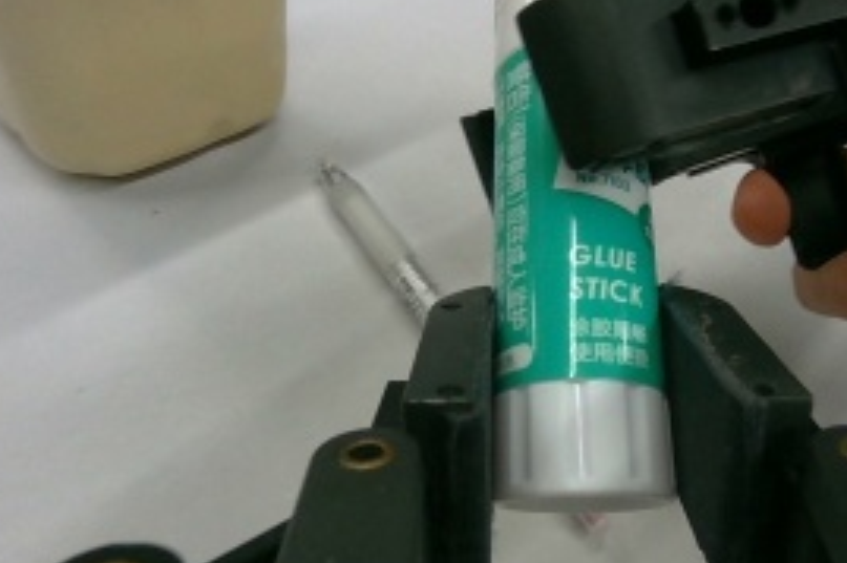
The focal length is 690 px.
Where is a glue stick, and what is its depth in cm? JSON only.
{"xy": [580, 410], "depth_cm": 7.7}
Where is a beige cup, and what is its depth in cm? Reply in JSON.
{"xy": [108, 17], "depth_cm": 17.2}
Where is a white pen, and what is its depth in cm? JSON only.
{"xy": [382, 243], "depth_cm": 21.5}
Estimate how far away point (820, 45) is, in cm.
9.9
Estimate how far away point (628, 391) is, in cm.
8.0
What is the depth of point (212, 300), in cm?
19.5
